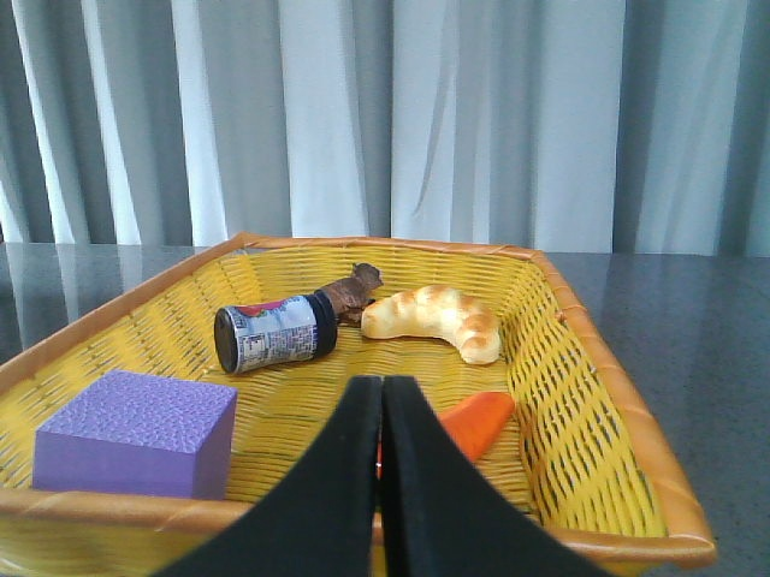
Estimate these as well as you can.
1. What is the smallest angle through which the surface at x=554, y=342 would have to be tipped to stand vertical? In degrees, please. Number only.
26
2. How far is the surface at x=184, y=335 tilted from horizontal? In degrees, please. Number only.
68
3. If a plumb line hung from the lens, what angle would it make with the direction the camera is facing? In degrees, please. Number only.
71
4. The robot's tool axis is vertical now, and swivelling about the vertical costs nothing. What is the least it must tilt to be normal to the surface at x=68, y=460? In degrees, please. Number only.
85
